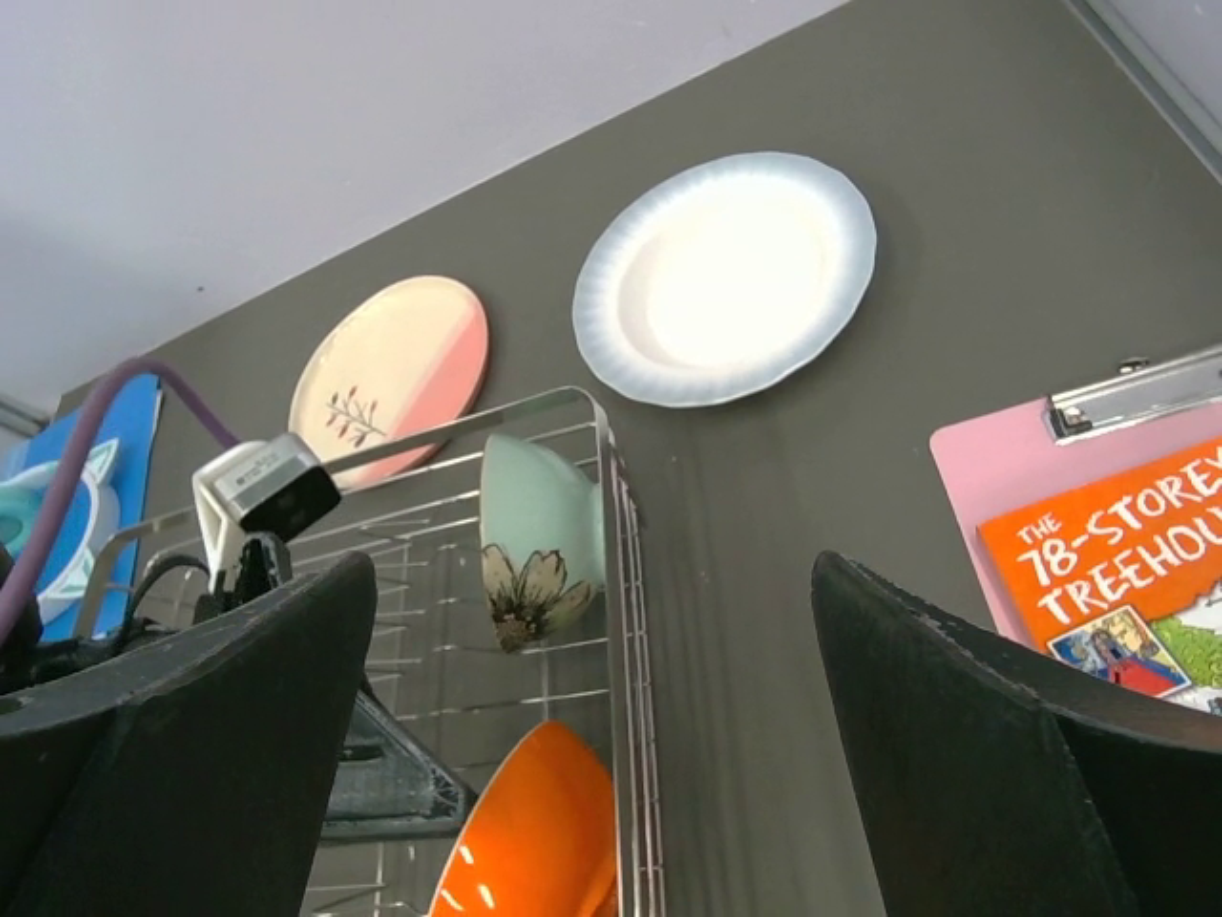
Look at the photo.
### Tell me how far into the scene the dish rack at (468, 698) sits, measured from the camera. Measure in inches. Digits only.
18.9

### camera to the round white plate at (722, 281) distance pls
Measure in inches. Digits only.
20.4

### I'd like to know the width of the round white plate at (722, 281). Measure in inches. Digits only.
8.1

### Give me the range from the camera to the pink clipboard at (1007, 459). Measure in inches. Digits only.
15.8

